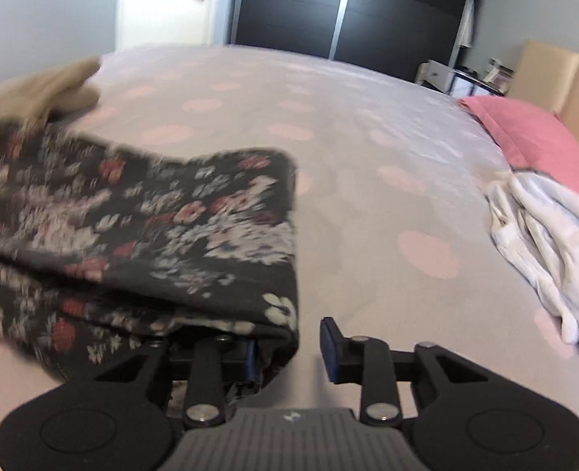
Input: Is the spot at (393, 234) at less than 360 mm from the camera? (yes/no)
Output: Yes.
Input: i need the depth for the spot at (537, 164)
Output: I'd estimate 496 mm.
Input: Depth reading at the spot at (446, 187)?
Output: 336 mm from the camera.
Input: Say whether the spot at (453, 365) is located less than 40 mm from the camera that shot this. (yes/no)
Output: No.
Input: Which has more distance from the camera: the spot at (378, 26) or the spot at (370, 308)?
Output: The spot at (378, 26) lies farther out.
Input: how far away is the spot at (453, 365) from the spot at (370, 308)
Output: Close to 107 mm.
